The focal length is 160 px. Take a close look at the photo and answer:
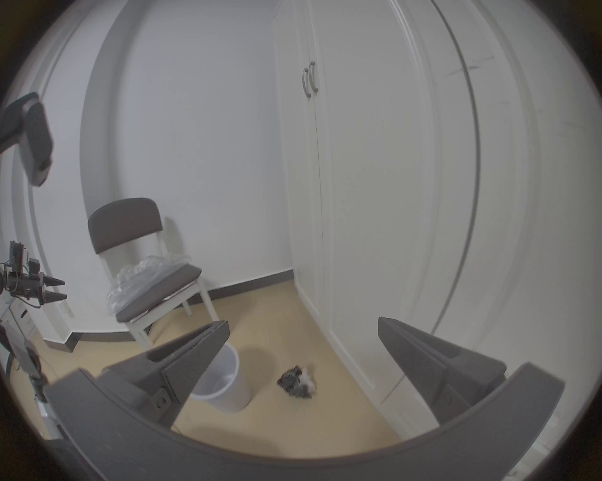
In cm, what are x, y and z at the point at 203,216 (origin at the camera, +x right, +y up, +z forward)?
(-58.3, 15.1, 89.1)

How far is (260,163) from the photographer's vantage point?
91.3 cm

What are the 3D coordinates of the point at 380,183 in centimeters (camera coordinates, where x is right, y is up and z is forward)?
(14.6, 10.5, 26.4)

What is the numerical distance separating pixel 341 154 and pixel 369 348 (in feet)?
1.709

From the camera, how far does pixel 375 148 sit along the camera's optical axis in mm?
250

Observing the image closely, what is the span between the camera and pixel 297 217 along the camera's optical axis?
720 millimetres

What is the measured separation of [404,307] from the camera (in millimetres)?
262

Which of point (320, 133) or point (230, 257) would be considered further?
point (230, 257)

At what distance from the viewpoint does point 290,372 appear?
46.7 cm

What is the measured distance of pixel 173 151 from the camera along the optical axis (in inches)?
27.45

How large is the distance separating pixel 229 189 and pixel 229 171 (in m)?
0.108

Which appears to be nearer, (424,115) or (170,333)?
(424,115)

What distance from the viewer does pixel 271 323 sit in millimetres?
873

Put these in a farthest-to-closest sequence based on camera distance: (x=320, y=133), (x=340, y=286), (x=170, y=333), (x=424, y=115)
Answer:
(x=170, y=333)
(x=340, y=286)
(x=320, y=133)
(x=424, y=115)

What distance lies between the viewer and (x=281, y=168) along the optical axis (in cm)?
96.8

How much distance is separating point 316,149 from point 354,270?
0.363 m

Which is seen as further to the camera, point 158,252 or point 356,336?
point 158,252

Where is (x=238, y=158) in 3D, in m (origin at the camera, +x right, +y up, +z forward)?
(-0.360, 0.485, 0.858)

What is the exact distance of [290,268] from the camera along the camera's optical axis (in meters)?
1.239

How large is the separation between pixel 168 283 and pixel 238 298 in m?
0.642

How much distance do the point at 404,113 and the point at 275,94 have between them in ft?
3.246

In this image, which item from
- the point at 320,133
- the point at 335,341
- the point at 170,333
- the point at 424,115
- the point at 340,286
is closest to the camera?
the point at 424,115

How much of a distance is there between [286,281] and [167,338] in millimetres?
927
